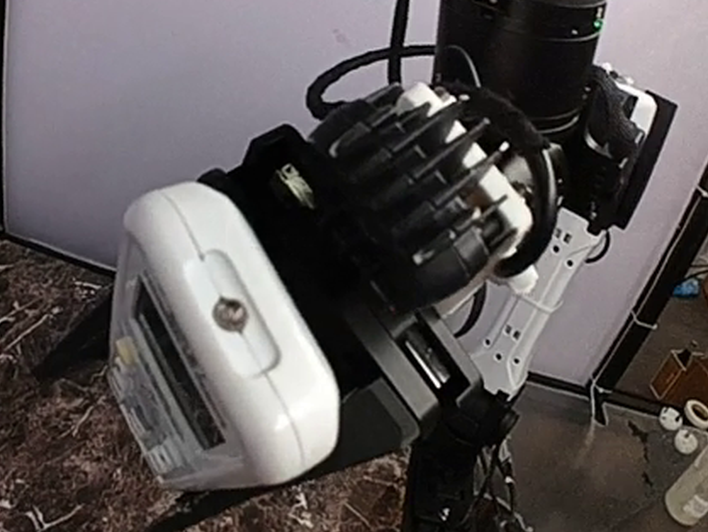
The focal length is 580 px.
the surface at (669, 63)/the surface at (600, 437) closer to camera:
the surface at (669, 63)
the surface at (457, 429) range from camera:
23 inches
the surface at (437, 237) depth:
3 inches
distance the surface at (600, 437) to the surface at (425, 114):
32 inches
